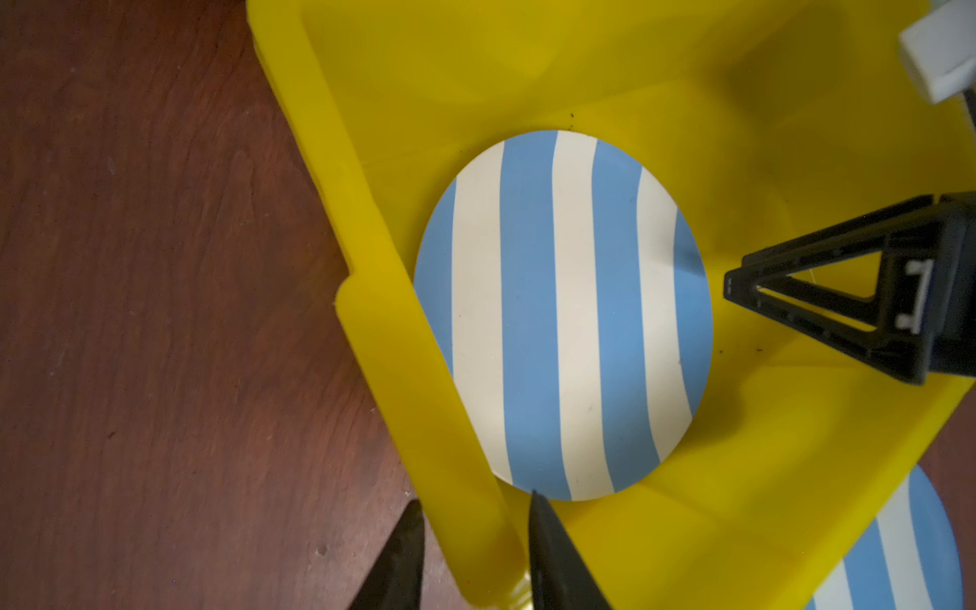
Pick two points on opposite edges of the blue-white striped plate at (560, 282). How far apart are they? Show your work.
Real size ≈ 19.8 cm
Opposite edges: (502, 141), (644, 477)
Apparent size = √((644 - 502)² + (477 - 141)²) = 365 px
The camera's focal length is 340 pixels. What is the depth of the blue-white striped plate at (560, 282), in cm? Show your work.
Distance = focal length × real size / apparent size = 340 × 19.8 / 365 = 18.4 cm
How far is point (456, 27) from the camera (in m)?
0.12
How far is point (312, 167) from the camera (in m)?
0.09
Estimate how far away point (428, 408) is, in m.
0.09
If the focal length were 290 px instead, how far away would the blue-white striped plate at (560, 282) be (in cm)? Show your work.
Distance = focal length × real size / apparent size = 290 × 19.8 / 365 = 15.7 cm
